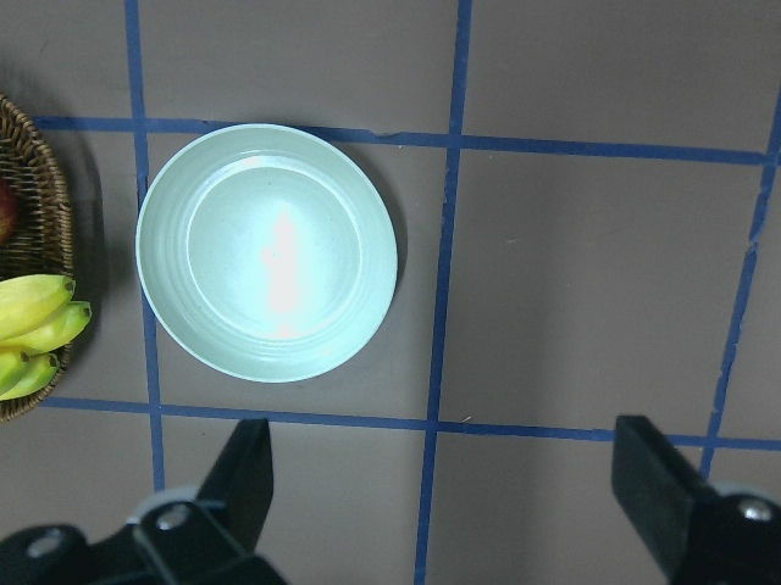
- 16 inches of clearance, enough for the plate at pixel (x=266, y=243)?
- Yes
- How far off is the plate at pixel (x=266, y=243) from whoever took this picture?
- Approx. 17.5 inches
